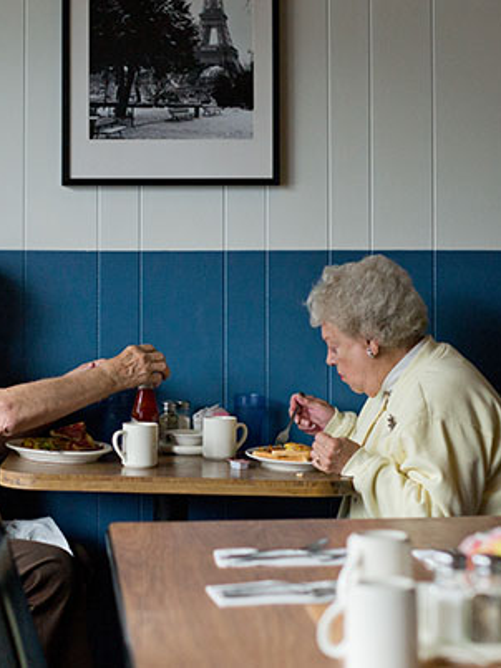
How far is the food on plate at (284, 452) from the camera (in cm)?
276.1
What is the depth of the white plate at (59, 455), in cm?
273.4
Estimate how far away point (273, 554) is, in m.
1.74
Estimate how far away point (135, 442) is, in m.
2.65
